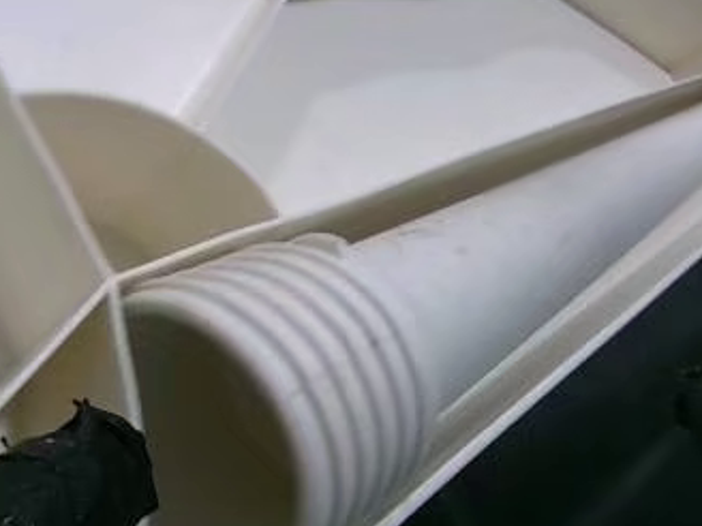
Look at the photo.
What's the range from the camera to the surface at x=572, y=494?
21.8 cm.
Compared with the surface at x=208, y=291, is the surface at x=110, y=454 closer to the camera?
Yep.
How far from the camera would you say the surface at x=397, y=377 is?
11.5 cm.
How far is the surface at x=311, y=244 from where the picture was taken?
12.9 cm.
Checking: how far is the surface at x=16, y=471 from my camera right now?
7.8 cm.
